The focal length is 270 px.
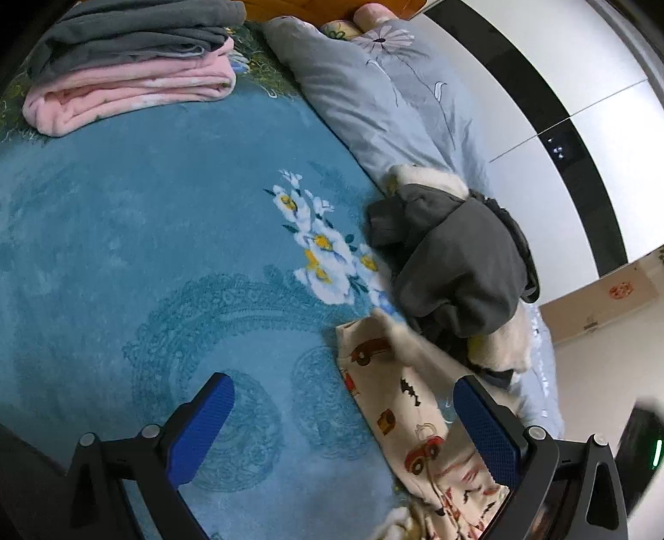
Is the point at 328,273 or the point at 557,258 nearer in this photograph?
the point at 328,273

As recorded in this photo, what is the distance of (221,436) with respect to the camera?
15.5 centimetres

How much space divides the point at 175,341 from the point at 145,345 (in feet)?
0.08

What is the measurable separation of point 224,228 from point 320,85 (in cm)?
41.0

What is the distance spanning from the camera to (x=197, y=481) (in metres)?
0.12

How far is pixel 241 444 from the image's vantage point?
160 millimetres

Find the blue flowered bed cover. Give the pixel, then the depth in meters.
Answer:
(135, 235), 0.182 meters

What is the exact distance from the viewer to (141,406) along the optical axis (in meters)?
0.13

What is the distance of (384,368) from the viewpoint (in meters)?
0.27

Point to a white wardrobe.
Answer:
(596, 123)

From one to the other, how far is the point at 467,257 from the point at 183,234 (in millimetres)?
324

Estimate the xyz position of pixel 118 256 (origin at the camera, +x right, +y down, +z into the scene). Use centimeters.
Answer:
(-17.5, -1.6, 16.8)

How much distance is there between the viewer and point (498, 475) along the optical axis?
55mm

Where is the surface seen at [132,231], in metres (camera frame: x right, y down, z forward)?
(-0.172, -0.037, 0.182)

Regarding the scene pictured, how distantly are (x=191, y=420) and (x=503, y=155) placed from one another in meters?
1.68

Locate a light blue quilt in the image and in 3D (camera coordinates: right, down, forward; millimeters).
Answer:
[380,93], at (96, -366, 457)

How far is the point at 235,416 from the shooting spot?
0.17 meters

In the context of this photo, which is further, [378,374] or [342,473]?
[378,374]

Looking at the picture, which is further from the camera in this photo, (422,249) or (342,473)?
(422,249)

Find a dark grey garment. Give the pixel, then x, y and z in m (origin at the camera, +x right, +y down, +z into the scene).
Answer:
(458, 261), at (0.160, -0.013, 0.313)

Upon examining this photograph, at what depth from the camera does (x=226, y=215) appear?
0.25 meters
